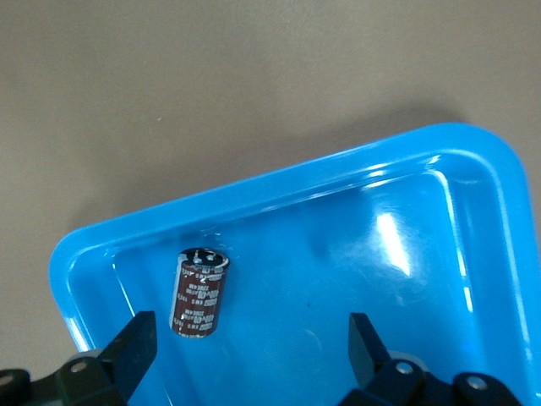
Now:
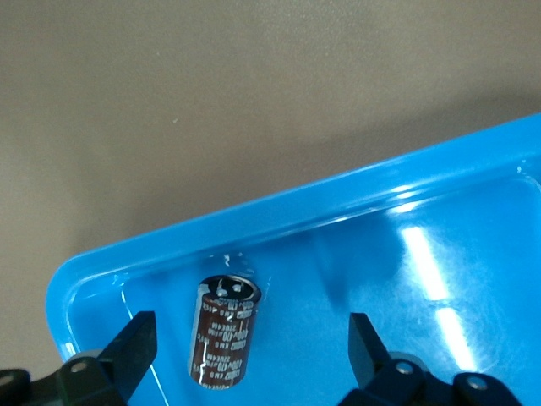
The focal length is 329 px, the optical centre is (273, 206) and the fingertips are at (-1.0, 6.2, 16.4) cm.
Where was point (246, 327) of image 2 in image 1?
[217, 287]
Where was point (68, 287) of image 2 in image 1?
[69, 257]
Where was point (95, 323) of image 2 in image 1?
[91, 287]
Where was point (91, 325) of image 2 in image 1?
[88, 289]
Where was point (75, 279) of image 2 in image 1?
[74, 251]
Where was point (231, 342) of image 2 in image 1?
[204, 299]
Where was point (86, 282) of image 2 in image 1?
[84, 253]
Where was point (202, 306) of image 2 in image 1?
[181, 271]
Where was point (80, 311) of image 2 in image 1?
[78, 278]
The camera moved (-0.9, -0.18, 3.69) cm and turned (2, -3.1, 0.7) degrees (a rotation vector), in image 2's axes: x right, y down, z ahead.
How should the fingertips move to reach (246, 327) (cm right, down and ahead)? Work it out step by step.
Same point in image 1: (217, 287)
Lens distortion: small
Without the rotation = (217, 287) rotated by (-2, 3.1, -0.7) degrees = (236, 299)
Disparity in y = 299 - 327 = -28 px
Pixels from centre = 299 - 206 = 93 px
Depth = (focal length * move down - pixels from centre * move ahead) / disparity = (329 * (-0.18) - 93 * 3.69) / (-28) = (-59.22 - 343.17) / (-28) = -402.39 / (-28) = 14.4 cm
Right of the camera = (x - centre x) * depth / focal length = (246 - 273) * 14.4 / 329 = -1.2 cm
Down from the camera = (y - centre y) * depth / focal length = (327 - 206) * 14.4 / 329 = 5.3 cm
From the fingertips = (right, down, depth) - fingertips = (-1.2, 5.3, 14.4) - (-1.0, 6.2, 16.4) = (-0.2, -0.9, -2.0) cm
Is that point where the fingertips would close? maybe
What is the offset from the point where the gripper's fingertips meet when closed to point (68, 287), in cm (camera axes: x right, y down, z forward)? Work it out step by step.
Same point in image 1: (69, 257)
Lens distortion: small
Without the rotation = (69, 257) rotated by (-2, 3.1, -0.7) degrees = (92, 269)
Disparity in x = 92 - 68 = 24 px
Pixels from centre = 92 - 273 = -181 px
Depth = (focal length * move right - pixels from centre * move ahead) / disparity = (329 * (-0.9) - (-181) * 3.69) / 24 = (-296.1 - (-667.89)) / 24 = 371.79 / 24 = 15.5 cm
Right of the camera = (x - centre x) * depth / focal length = (68 - 273) * 15.5 / 329 = -9.7 cm
Down from the camera = (y - centre y) * depth / focal length = (287 - 206) * 15.5 / 329 = 3.8 cm
From the fingertips = (right, down, depth) - fingertips = (-9.7, 3.8, 15.5) - (-1.0, 6.2, 16.4) = (-8.7, -2.4, -0.9) cm
Is that point where the fingertips would close? no
